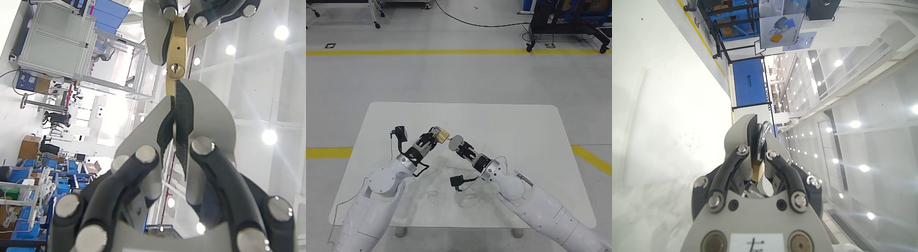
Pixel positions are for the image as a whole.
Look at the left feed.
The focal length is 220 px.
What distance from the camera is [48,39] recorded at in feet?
8.32

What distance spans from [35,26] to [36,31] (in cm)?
5.6

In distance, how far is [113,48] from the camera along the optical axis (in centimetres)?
302.9

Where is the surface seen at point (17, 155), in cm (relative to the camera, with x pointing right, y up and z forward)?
(-273.9, -60.8, 465.6)

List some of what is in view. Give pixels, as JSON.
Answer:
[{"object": "lock", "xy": [177, 55]}]

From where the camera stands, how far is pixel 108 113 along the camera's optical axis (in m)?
6.16

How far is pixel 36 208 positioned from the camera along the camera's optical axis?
249.3cm

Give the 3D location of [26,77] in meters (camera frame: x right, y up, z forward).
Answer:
(-1.755, 0.671, 3.059)

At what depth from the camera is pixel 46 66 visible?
2.57 meters

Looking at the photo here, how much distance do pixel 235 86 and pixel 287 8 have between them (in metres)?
1.75

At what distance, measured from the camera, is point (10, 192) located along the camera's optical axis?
9.978ft

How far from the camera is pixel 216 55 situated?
5.05 m

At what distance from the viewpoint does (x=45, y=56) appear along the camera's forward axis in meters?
2.55

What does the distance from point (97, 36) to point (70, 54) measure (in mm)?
507
